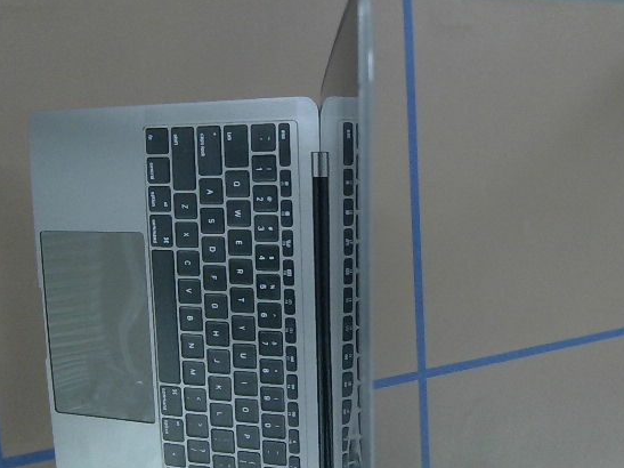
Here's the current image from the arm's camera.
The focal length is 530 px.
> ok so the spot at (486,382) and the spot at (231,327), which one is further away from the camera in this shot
The spot at (486,382)
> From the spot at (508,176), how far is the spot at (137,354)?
428 mm
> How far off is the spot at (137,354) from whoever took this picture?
318 mm
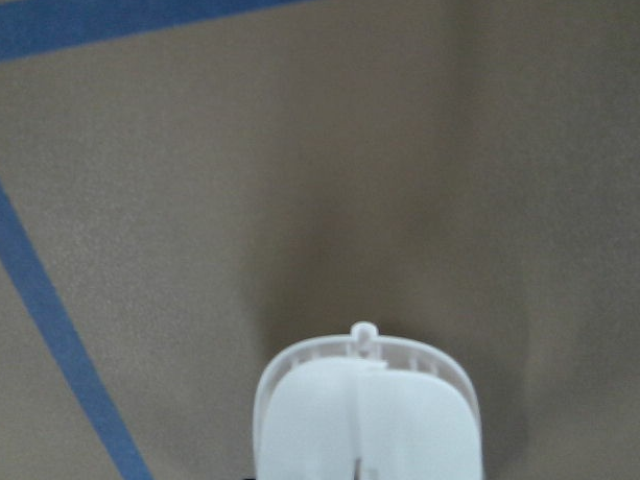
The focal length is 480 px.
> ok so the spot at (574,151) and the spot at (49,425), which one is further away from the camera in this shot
The spot at (49,425)
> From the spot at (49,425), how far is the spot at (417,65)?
153 mm
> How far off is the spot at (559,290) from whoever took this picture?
126 mm
